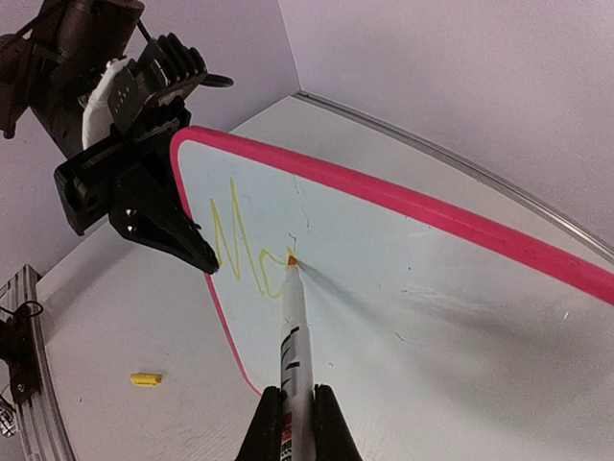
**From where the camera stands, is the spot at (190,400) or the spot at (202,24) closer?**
The spot at (190,400)

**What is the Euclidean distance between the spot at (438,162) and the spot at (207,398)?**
475 mm

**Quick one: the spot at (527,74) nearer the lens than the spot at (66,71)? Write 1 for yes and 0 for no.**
0

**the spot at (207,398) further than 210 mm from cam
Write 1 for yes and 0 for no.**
1

